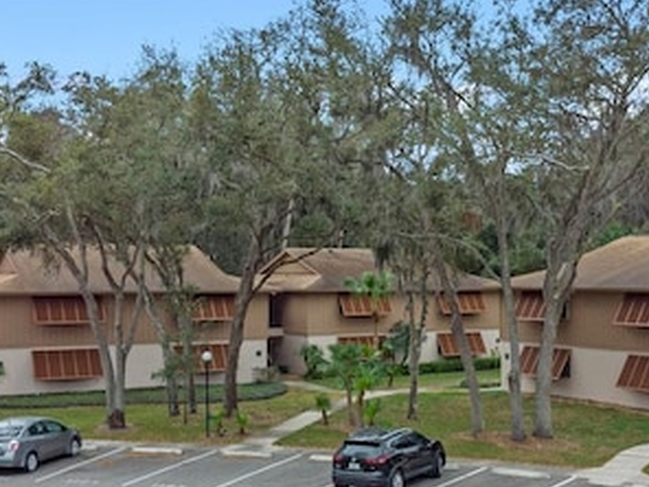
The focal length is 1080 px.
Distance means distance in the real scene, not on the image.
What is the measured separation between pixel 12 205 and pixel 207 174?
28.1 ft

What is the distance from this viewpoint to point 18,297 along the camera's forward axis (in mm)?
48836

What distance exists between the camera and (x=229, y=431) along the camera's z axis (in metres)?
36.9

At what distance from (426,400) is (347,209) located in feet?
43.8

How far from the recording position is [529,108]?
29.7 metres

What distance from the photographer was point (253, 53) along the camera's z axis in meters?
34.5

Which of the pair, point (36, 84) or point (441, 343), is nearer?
point (36, 84)

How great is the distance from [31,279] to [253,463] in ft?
71.0

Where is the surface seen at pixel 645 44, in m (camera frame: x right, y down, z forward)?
(8.68, -5.37, 28.73)

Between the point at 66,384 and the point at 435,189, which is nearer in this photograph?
the point at 435,189

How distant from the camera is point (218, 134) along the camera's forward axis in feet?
109

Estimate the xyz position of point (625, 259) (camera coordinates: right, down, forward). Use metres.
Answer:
(13.11, 0.71, 46.13)

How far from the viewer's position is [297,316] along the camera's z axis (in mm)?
57879

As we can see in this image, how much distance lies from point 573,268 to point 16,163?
1934cm

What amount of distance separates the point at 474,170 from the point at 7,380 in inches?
1042

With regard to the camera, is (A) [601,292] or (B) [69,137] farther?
(A) [601,292]

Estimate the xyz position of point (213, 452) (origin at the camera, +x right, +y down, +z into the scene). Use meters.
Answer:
(-3.35, 6.38, 33.14)

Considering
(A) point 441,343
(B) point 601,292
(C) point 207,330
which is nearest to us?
(B) point 601,292

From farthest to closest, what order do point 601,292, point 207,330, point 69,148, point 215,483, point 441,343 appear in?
point 441,343 → point 207,330 → point 601,292 → point 69,148 → point 215,483

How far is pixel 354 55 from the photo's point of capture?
3194cm

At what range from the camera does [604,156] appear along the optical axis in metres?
30.5

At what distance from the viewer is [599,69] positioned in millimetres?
29433

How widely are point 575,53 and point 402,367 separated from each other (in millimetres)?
29287
